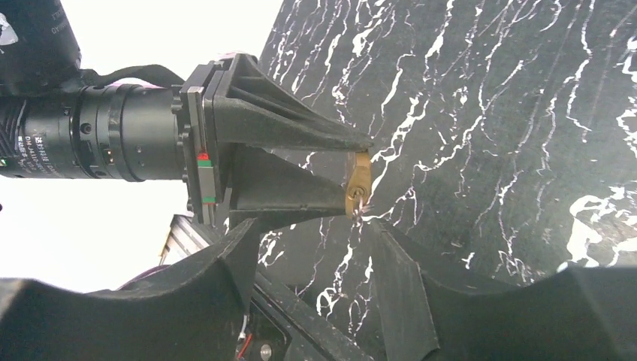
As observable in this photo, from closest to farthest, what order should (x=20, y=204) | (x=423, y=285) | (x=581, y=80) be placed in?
(x=423, y=285) < (x=581, y=80) < (x=20, y=204)

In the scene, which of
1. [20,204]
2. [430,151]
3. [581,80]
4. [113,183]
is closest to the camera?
[581,80]

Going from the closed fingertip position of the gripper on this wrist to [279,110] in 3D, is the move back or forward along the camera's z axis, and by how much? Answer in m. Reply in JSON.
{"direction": "forward", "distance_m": 0.025}

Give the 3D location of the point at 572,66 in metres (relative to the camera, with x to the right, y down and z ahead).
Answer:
(0.219, -0.101, 0.279)

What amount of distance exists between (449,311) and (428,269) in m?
0.025

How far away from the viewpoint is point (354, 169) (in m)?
0.166

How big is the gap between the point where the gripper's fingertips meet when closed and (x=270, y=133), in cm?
4.6

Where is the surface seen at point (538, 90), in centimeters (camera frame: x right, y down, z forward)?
(19.8, -8.4, 29.1)

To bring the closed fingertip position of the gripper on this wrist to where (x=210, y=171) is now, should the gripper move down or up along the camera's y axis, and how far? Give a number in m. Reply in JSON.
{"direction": "up", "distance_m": 0.024}

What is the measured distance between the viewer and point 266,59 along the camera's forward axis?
62.8 cm

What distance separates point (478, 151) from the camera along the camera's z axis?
31.3 centimetres

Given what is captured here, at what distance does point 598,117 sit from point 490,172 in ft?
0.288

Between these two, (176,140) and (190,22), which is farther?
(190,22)

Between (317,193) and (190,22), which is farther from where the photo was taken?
(190,22)

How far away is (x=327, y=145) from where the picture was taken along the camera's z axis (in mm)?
165

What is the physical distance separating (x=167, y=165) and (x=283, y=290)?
29.6 centimetres

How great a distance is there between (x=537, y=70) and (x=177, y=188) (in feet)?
2.103

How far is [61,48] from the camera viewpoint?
162 millimetres

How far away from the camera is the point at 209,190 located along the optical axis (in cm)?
17.3

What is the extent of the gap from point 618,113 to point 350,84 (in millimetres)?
291

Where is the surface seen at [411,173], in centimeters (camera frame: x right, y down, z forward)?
(10.0, -1.1, 35.5)

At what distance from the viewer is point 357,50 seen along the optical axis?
0.464 m

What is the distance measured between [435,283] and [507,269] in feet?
0.795

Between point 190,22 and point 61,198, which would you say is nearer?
point 61,198

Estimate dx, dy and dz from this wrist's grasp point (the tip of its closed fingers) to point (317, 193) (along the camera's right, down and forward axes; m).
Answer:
(0.007, -0.012, 0.045)

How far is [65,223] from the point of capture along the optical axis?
56.7cm

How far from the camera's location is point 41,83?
0.164m
